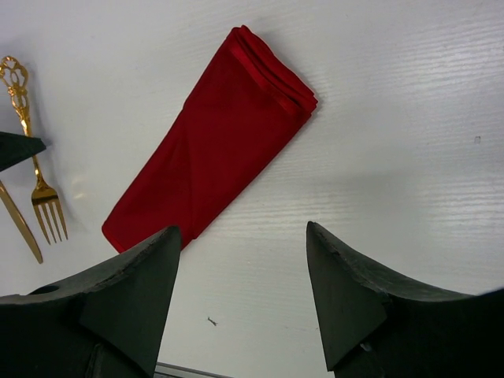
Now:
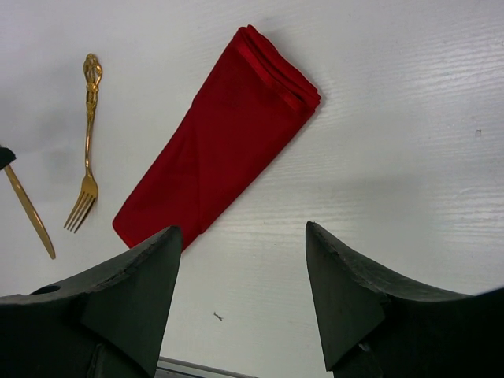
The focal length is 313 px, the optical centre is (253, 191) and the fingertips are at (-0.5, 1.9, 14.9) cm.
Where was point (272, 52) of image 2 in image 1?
[267, 53]
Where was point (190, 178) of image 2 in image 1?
[182, 183]
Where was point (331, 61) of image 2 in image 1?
[328, 64]
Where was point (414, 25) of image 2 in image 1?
[414, 28]
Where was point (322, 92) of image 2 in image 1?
[318, 96]
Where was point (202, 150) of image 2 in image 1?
[195, 154]
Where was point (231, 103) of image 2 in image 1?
[225, 106]
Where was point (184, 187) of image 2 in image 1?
[176, 192]
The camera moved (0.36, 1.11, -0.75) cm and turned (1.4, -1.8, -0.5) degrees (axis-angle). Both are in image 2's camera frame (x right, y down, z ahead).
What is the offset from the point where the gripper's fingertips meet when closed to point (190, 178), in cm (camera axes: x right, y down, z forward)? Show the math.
Match in image 1: (182, 183)
Lens distortion: small
With the camera's turn undone = (182, 183) rotated by (-1.4, 1.8, 0.5) degrees = (192, 190)
Parallax in y = 190 - 178 = 12 px
Pixels from centre = 190 - 191 = -1 px
Depth = (focal length * move down - pixels from centre * move ahead) / parallax = (313 * 1.11 - (-1) * (-0.75)) / 12 = (347.43 - 0.75) / 12 = 346.68 / 12 = 28.9 cm
Right of the camera = (x - centre x) * depth / focal length = (190 - 253) * 28.9 / 313 = -5.8 cm
Down from the camera = (y - centre y) * depth / focal length = (178 - 191) * 28.9 / 313 = -1.2 cm
From the fingertips = (right, down, depth) - fingertips = (-5.8, -1.2, 28.9) - (-0.5, 1.9, 14.9) = (-5.3, -3.1, 14.0) cm
Would closing now pinch that exact spot? no
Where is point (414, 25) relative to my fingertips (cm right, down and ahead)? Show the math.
Match in image 1: (414, 28)
Lens distortion: small
With the camera's turn undone = (414, 28) rotated by (-1.4, 1.8, 0.5) degrees = (426, 36)
Parallax in x = 426 - 414 = 12 px
Pixels from centre = 426 - 253 = 173 px
Depth = (focal length * move right - pixels from centre * move ahead) / parallax = (313 * 0.36 - 173 * (-0.75)) / 12 = (112.68 - (-129.75)) / 12 = 242.43 / 12 = 20.2 cm
Right of the camera ~ 10.6 cm
Down from the camera ~ -10.9 cm
From the fingertips = (right, down, depth) - fingertips = (10.6, -10.9, 20.2) - (-0.5, 1.9, 14.9) = (11.1, -12.8, 5.3) cm
Would closing now pinch that exact spot? no
